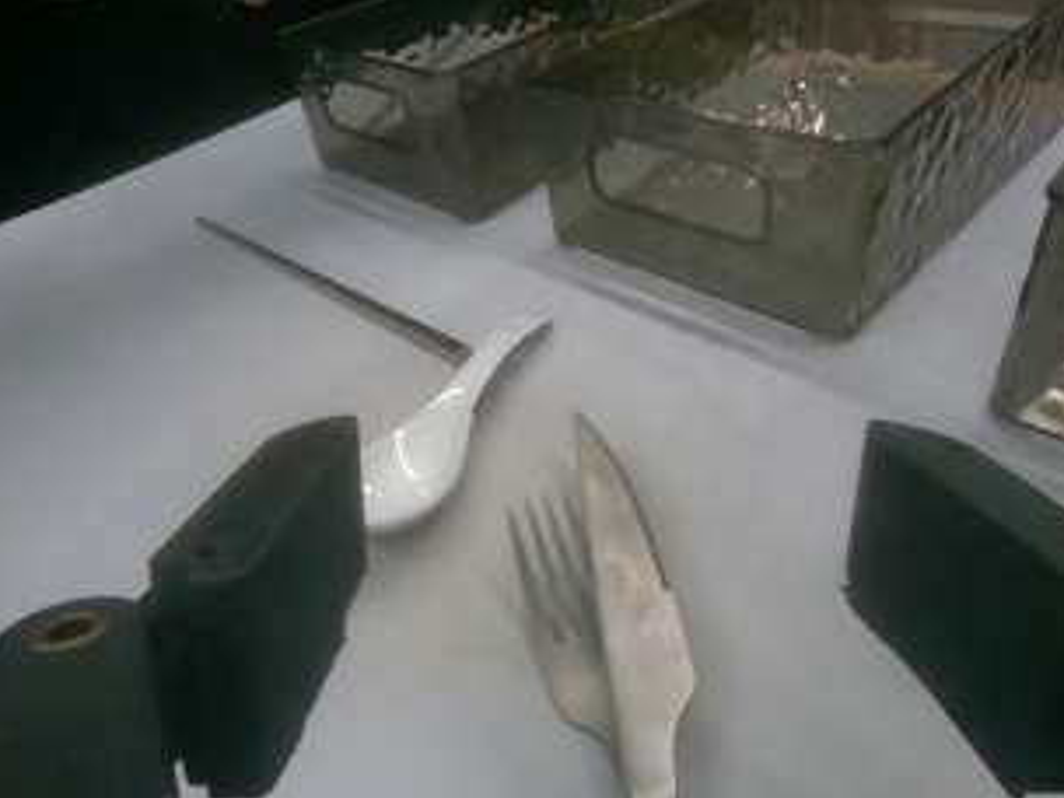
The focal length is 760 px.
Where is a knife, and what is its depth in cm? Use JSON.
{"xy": [649, 666], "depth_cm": 18.0}
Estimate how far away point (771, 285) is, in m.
0.285
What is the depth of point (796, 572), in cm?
21.3
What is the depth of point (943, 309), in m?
0.287
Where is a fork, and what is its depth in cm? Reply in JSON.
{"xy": [558, 579], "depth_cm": 22.2}
